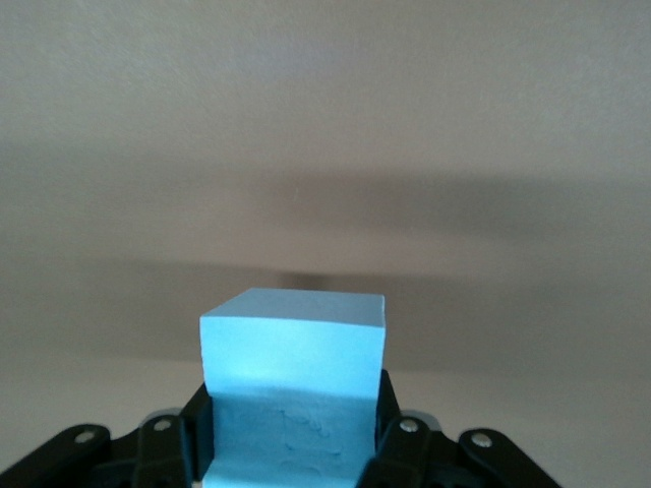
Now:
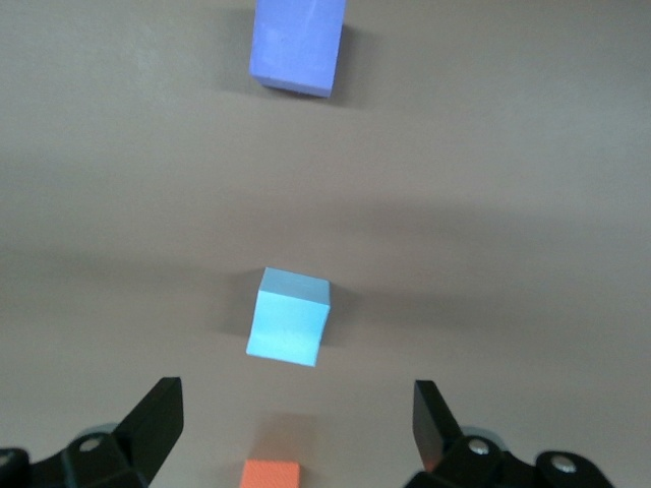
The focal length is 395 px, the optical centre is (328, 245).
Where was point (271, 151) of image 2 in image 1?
[263, 50]
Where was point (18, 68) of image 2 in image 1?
out of view
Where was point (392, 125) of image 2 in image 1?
out of view
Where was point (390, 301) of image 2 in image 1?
[477, 313]
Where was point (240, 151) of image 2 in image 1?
[207, 53]
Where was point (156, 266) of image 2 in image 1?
[81, 267]
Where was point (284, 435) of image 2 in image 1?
out of view
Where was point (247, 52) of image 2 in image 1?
out of view
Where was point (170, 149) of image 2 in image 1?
[80, 55]
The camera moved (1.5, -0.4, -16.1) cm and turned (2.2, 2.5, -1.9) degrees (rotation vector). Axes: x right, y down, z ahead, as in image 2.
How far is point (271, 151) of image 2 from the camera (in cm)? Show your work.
Match in image 1: (263, 50)
Lens distortion: small
Without the rotation = (263, 50) rotated by (-2.2, -2.5, 1.9) degrees = (253, 65)
Parallax in y = 65 - 151 = -86 px
Pixels from centre = 65 - 245 = -180 px
Depth = (focal length · move down - pixels from centre · move ahead) / parallax = (395 · (-0.4) - (-180) · (-16.1)) / (-86) = (-158 - 2898) / (-86) = -3056 / (-86) = 35.5 cm
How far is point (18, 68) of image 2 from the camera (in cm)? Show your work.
Match in image 1: out of view, so can't triangulate
Depth by eye ≈ 32.7 cm
